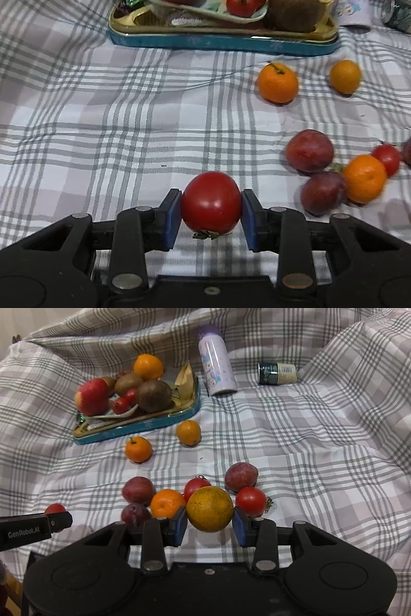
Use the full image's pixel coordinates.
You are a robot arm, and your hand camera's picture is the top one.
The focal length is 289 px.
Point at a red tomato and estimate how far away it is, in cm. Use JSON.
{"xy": [210, 202], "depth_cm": 13.6}
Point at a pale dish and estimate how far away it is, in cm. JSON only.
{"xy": [211, 6], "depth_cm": 33.4}
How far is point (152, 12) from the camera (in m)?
0.340
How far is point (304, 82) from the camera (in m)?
0.327
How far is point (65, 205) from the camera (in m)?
0.220
